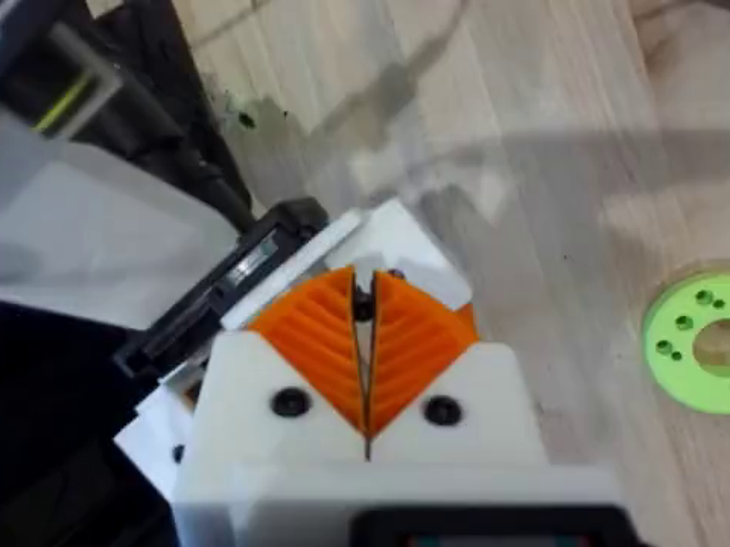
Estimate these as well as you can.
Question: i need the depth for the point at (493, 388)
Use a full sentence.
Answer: From the viewpoint of this photo, the point at (493, 388) is 14.9 cm away.

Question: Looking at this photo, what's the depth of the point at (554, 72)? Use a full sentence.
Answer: The depth of the point at (554, 72) is 35.5 cm.

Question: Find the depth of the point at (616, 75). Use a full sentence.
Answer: The range from the camera to the point at (616, 75) is 34.7 cm.

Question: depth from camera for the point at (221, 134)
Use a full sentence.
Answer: From the look of it, the point at (221, 134) is 42.3 cm from the camera.

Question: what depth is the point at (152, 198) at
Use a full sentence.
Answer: From the look of it, the point at (152, 198) is 18.3 cm from the camera.

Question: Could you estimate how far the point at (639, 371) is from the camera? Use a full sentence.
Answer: The scene depth at the point at (639, 371) is 37.9 cm.

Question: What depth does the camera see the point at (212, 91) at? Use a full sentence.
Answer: The point at (212, 91) appears at a camera distance of 41.9 cm.

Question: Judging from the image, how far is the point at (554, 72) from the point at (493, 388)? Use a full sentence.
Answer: The actual distance between the point at (554, 72) and the point at (493, 388) is close to 27.4 cm.

